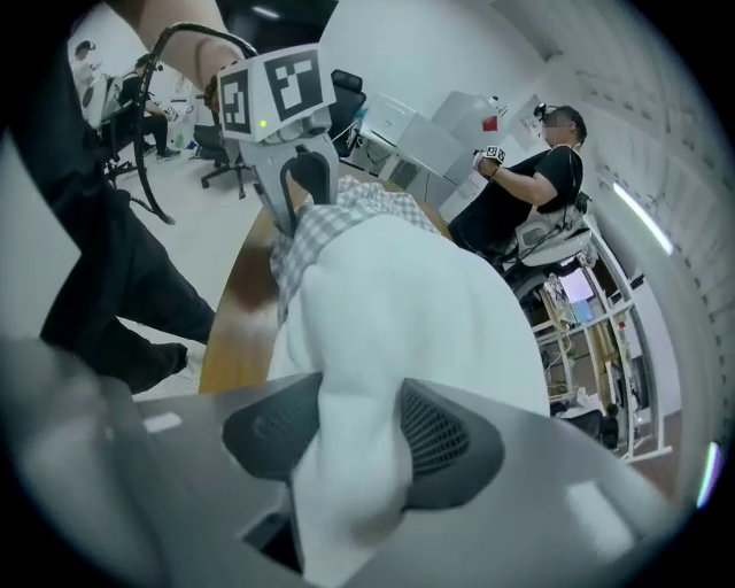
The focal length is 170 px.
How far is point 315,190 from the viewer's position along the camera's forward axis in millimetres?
245

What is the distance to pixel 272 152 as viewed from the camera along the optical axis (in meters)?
0.165

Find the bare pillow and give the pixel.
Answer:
(403, 309)

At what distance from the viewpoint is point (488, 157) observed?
1.909ft

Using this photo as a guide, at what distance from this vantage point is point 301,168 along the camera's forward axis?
228 millimetres

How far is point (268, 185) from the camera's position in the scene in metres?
0.176
